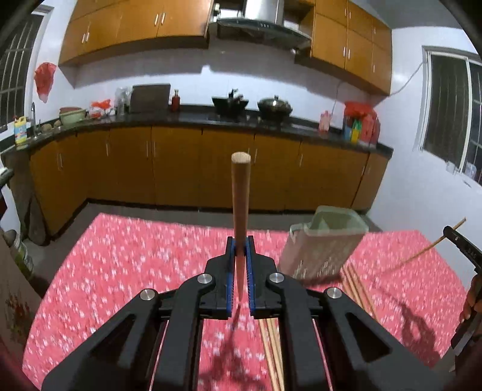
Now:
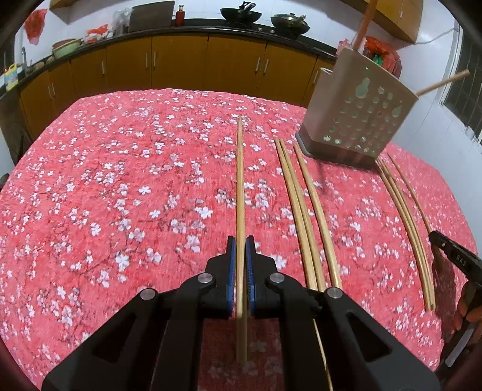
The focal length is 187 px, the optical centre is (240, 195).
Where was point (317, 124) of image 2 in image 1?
[287, 269]
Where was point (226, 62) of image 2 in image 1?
[219, 154]
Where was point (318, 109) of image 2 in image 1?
[287, 259]
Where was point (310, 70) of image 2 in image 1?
[295, 153]
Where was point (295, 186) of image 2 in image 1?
hidden
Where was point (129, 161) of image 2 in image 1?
hidden
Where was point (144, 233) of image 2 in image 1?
hidden
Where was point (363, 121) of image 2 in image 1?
[320, 261]
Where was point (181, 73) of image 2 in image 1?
[179, 164]
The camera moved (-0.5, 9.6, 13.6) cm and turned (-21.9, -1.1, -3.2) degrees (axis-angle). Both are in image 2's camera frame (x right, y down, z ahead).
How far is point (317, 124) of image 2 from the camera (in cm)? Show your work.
Match in image 1: (287, 269)
Lens distortion: too large to triangulate
Depth by eye: about 19.2 cm
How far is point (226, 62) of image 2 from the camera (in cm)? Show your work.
Match in image 1: (219, 154)
Lens distortion: too large to triangulate
Depth by eye: about 100.3 cm
